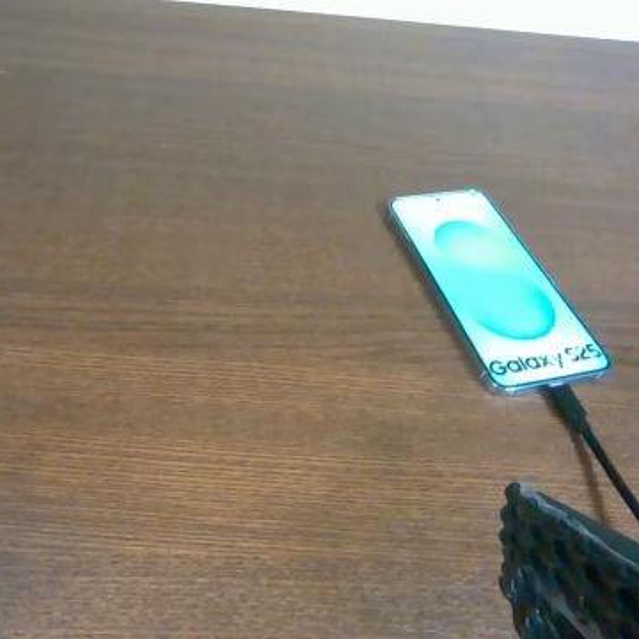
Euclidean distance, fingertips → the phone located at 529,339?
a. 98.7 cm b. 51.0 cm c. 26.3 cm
c.
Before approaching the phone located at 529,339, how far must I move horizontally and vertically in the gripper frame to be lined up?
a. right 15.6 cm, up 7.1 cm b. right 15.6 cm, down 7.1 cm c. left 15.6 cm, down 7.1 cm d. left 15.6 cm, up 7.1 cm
b.
